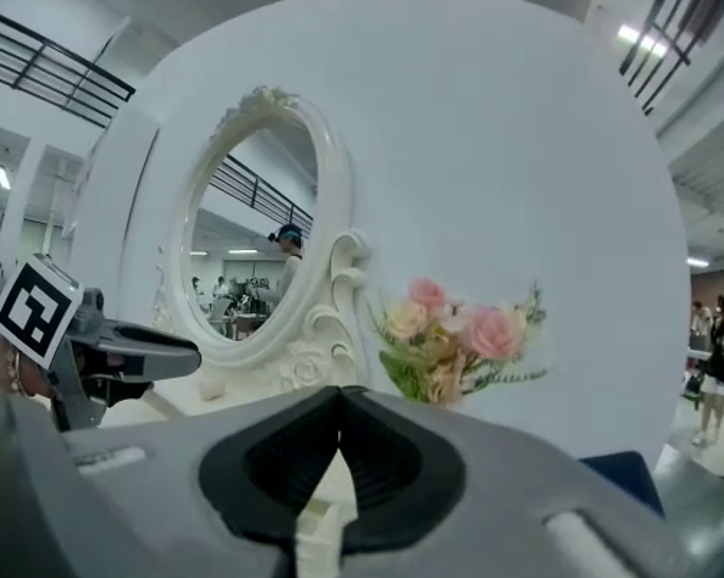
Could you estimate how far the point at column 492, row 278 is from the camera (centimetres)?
Around 31.1 centimetres.
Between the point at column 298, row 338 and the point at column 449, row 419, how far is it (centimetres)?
About 32.1 centimetres, straight-line.
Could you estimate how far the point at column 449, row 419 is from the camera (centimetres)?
Somewhere near 7.7 centimetres.
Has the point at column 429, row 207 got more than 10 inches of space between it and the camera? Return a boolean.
true
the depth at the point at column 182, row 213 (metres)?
The camera is 0.494 metres from the point at column 182, row 213.
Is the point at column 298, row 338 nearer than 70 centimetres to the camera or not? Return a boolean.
true
